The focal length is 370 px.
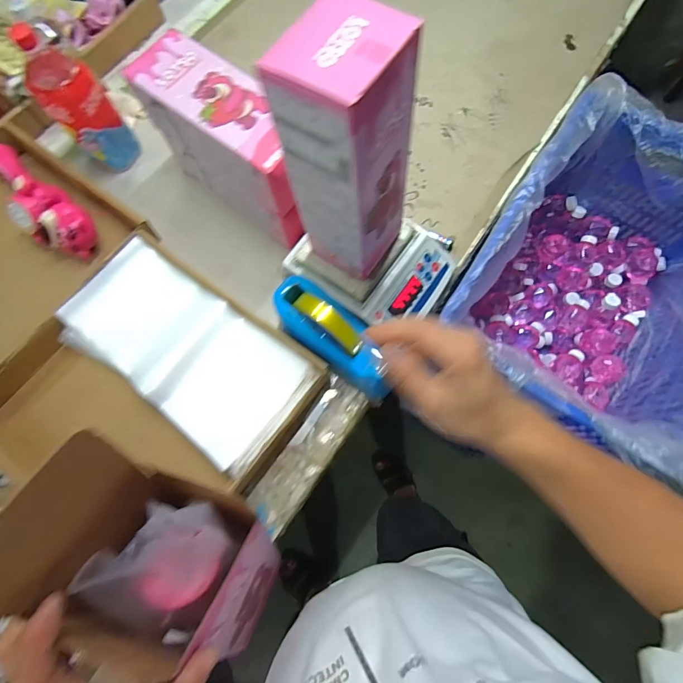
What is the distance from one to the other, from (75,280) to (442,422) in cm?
66.8

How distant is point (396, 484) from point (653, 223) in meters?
0.927

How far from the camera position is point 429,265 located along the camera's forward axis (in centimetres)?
58.2

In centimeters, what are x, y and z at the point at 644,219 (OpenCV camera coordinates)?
(57.8, -23.4, 71.3)

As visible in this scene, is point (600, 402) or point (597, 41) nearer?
point (600, 402)

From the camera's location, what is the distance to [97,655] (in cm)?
22.9

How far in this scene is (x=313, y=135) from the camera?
0.327m

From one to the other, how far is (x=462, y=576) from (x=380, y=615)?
0.238 meters

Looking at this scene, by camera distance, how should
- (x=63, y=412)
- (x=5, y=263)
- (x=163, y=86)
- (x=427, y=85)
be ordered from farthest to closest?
(x=427, y=85)
(x=5, y=263)
(x=63, y=412)
(x=163, y=86)

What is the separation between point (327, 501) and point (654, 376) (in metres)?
0.903

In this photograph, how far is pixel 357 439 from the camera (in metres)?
1.212

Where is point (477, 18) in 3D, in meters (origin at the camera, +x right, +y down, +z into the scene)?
(0.291, -0.691, 0.798)

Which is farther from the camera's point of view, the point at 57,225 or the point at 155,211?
the point at 155,211

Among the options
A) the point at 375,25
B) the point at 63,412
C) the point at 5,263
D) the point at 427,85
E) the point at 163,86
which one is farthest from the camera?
the point at 427,85

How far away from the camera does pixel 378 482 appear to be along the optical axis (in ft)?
3.895

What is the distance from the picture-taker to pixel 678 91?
150.0 cm

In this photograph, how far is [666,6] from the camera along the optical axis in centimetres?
119.6

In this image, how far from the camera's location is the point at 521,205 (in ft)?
1.761

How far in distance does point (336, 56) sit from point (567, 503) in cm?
38.6

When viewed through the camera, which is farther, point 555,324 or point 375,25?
point 555,324

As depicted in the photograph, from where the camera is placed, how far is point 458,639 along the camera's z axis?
0.945 feet

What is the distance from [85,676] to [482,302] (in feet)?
2.517

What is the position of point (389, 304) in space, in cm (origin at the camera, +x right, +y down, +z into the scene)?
(7.2, -5.6, 56.0)
